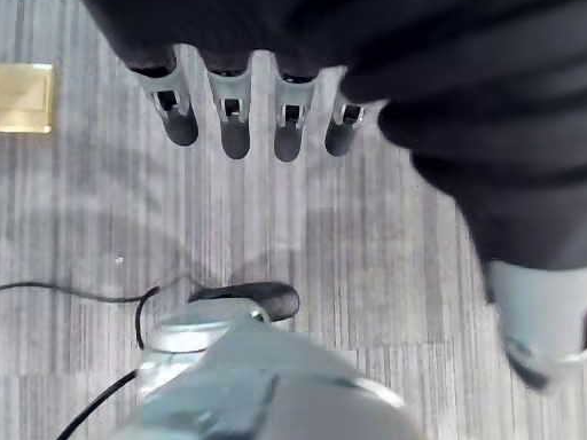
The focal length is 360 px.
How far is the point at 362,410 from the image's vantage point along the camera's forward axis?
0.137 metres

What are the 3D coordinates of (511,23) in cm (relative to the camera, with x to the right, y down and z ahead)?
(3.0, -2.7, 5.0)

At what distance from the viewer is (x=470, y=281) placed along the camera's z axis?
662 mm

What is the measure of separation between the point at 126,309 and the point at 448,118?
63.3cm

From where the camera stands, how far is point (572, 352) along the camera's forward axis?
0.108 m

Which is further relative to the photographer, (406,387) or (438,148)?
(406,387)

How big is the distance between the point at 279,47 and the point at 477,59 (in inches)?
1.57

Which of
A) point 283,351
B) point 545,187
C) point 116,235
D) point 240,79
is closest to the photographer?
point 545,187

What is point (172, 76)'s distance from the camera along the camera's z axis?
11.9cm

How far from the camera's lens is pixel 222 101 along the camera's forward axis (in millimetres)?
145

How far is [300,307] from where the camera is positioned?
0.621 meters

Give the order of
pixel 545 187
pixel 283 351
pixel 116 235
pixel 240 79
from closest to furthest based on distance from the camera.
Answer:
pixel 545 187 → pixel 240 79 → pixel 283 351 → pixel 116 235

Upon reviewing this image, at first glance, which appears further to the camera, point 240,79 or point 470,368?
point 470,368

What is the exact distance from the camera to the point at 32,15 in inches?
22.86

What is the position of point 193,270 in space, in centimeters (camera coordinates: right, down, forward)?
(-17.3, 8.8, 60.5)

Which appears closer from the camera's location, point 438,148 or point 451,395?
point 438,148

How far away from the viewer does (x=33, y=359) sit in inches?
22.53

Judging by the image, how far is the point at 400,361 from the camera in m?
0.636

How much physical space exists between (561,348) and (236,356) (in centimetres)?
12.4

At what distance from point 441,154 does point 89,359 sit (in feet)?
2.225

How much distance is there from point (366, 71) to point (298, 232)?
562 mm

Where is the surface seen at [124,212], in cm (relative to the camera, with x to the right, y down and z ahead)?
(-28.8, -1.3, 59.6)

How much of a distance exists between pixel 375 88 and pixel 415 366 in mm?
663
